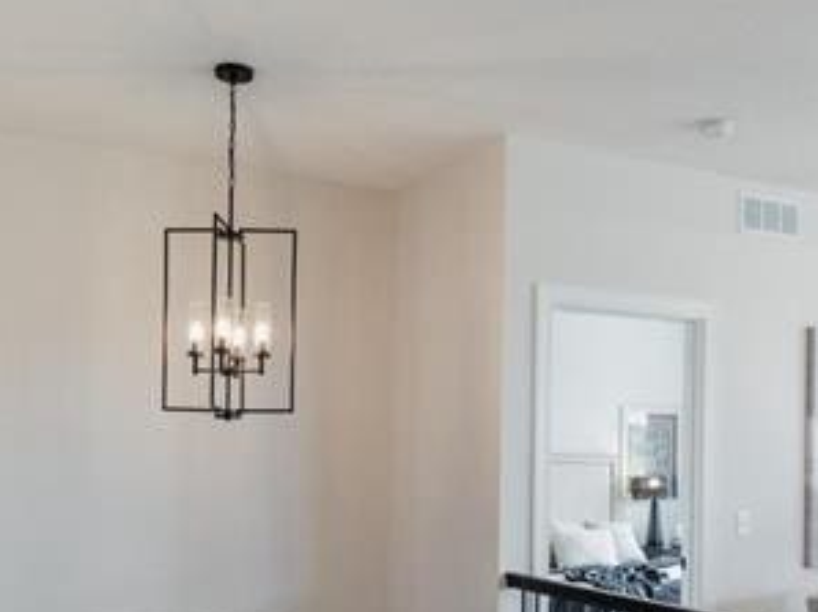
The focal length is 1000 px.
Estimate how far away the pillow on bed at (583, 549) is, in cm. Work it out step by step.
Opposite edges: (549, 546), (616, 546)
Actual size: about 32.1 cm
Size in pixels = 616 - 549 = 67 px
Distance = focal length * actual size / size in pixels = 1000 * 32.1 / 67 = 479.1 cm
